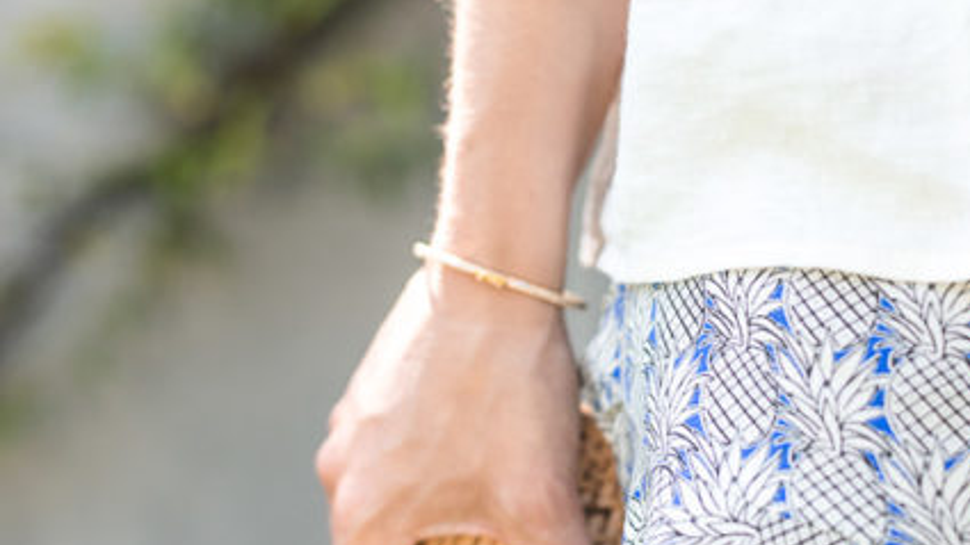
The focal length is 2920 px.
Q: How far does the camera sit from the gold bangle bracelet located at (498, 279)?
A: 99.6 centimeters
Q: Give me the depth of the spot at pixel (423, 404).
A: 99.3 centimeters
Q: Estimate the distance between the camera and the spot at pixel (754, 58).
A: 85.7 centimeters
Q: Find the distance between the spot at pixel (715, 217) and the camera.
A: 87.1 centimeters
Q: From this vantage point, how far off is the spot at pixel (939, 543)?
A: 83.0 centimeters
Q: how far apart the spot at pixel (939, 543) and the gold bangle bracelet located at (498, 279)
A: 22.8 centimeters
